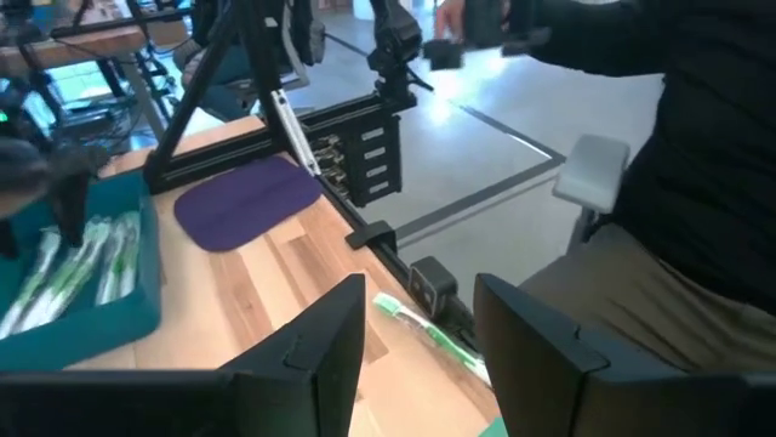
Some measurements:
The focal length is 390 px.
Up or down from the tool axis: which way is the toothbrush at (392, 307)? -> In the gripper's frame, the vertical direction toward the toothbrush at (392, 307) is down.
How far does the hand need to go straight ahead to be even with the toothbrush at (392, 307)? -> To be level with the toothbrush at (392, 307), the gripper must still advance 0.260 m.
